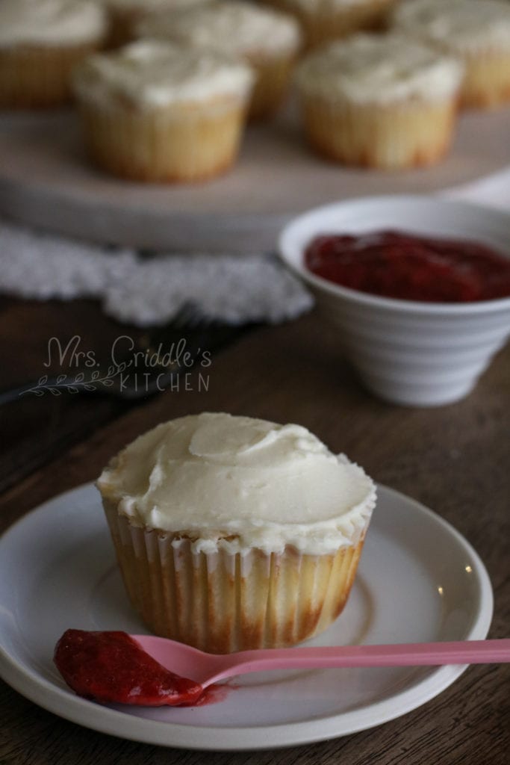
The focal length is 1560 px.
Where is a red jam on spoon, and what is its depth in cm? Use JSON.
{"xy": [119, 671], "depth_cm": 36.2}
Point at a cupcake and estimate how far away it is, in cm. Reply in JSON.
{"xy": [234, 530], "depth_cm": 37.3}
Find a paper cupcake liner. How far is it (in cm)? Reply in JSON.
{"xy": [229, 589], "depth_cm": 38.2}
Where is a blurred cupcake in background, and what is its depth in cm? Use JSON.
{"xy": [163, 110], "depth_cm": 68.7}
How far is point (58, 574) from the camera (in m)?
0.41
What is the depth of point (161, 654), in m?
0.38
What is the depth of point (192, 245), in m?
0.67
